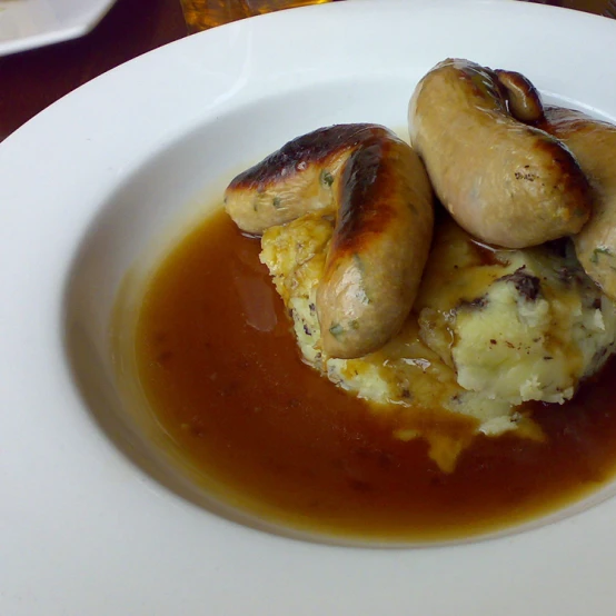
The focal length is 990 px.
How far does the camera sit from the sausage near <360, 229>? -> 10 in
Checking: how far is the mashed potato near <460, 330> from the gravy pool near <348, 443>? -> 2 in
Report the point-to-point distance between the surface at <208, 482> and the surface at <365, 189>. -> 4 in
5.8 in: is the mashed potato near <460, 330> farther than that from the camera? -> yes
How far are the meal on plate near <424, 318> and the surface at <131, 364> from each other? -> 4 in
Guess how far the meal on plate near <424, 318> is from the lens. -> 11 in
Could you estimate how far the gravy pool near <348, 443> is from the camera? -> 11 in
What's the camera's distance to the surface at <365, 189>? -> 10 in
